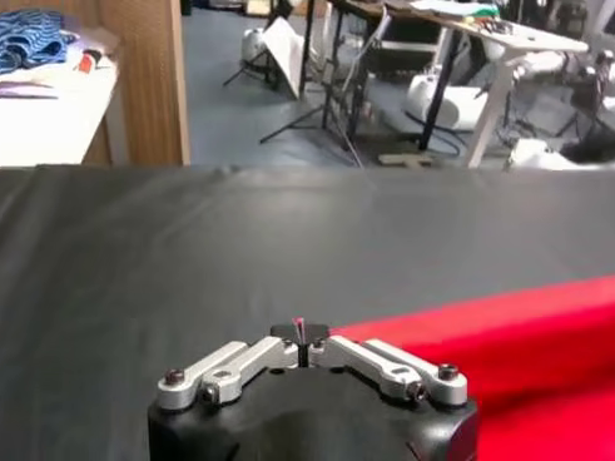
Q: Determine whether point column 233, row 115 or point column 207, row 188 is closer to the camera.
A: Point column 207, row 188
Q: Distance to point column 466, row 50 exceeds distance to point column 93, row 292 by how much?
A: Approximately 2.5 m
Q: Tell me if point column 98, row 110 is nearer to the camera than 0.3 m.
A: Nope
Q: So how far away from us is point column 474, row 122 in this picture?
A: Approximately 2.8 m
